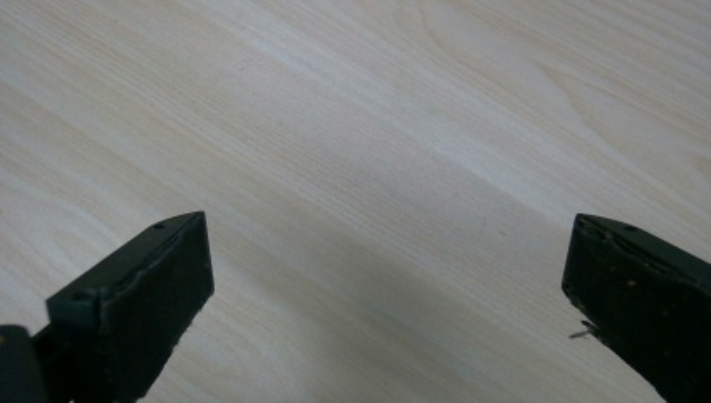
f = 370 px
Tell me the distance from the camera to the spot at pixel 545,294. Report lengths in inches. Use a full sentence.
Measured from the camera, the spot at pixel 545,294 is 6.3 in away.

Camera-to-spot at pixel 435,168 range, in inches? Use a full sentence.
The range from the camera to the spot at pixel 435,168 is 6.7 in.

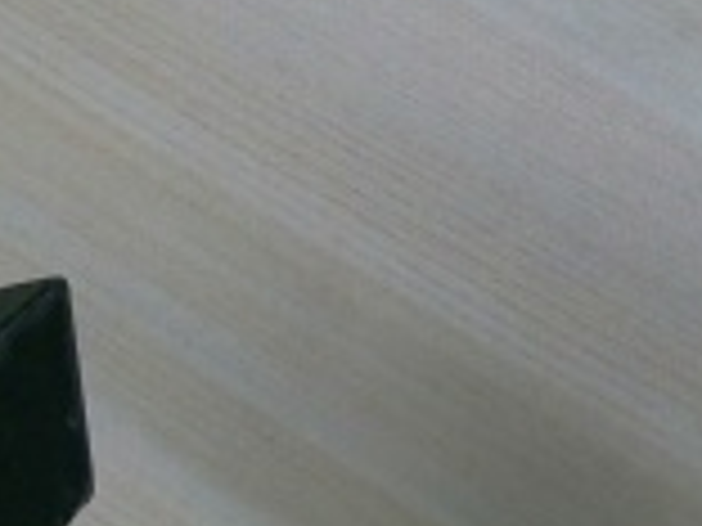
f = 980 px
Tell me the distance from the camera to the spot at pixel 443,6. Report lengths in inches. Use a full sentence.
Measured from the camera, the spot at pixel 443,6 is 7.0 in away.

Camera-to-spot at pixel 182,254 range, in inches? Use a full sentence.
The range from the camera to the spot at pixel 182,254 is 6.8 in.

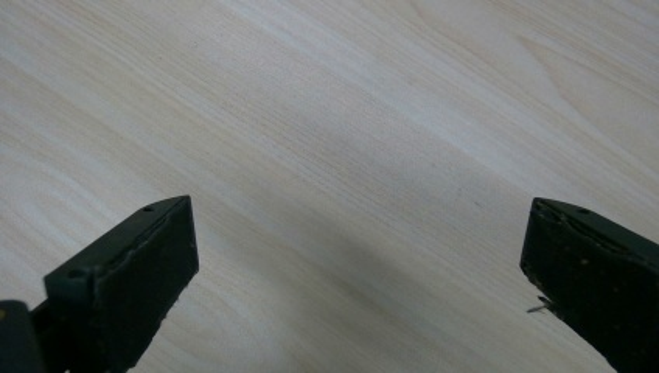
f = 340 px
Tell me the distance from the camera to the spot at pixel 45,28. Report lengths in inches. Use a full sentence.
Measured from the camera, the spot at pixel 45,28 is 6.5 in away.

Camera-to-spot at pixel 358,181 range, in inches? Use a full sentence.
The range from the camera to the spot at pixel 358,181 is 6.2 in.

